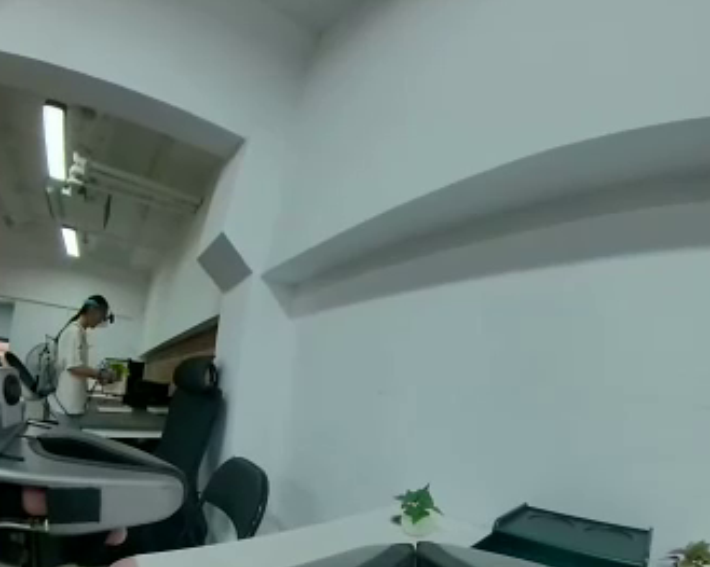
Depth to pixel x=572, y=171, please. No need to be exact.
That's 56 cm.
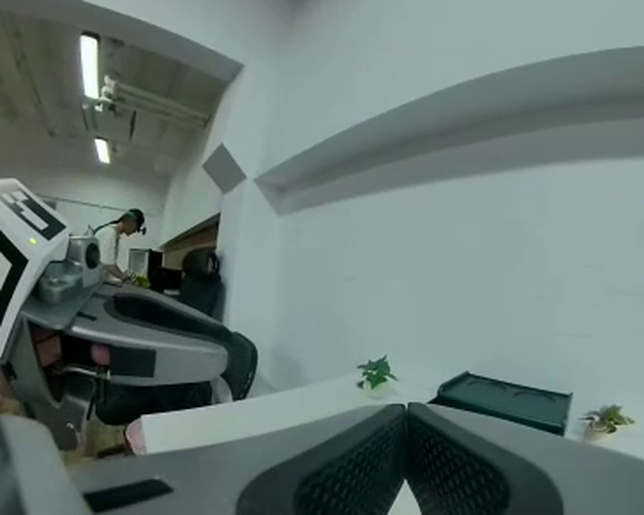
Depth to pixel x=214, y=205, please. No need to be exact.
That's 208 cm.
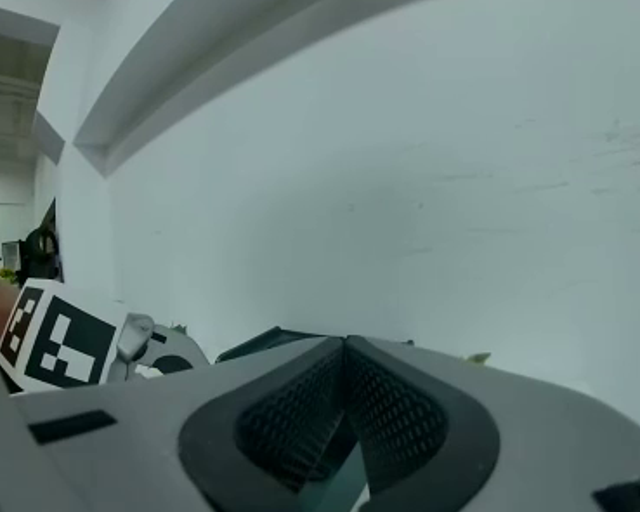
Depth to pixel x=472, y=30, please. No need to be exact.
That's 23 cm.
